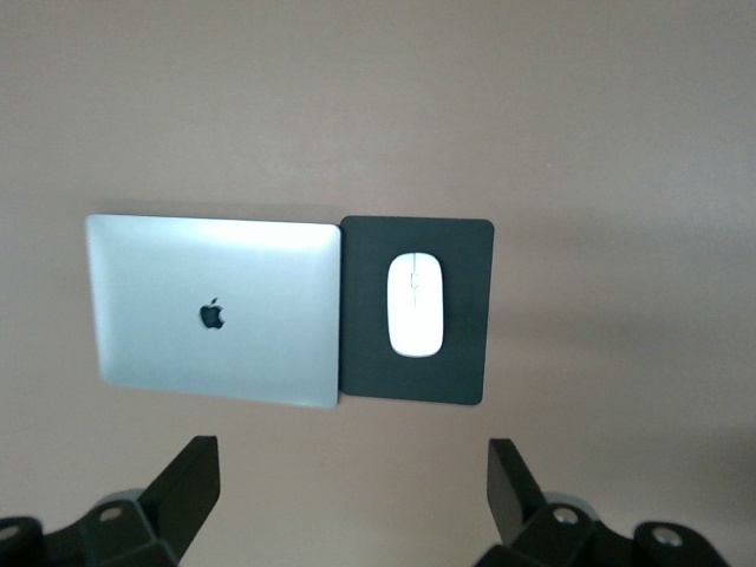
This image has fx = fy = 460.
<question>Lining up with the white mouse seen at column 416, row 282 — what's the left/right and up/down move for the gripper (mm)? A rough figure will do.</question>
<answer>46 to the right and 40 up</answer>
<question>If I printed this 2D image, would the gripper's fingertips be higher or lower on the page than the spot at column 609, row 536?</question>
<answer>higher</answer>
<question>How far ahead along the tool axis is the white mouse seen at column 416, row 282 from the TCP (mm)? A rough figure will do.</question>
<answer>321</answer>
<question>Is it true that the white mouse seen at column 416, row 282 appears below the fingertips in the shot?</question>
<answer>no</answer>
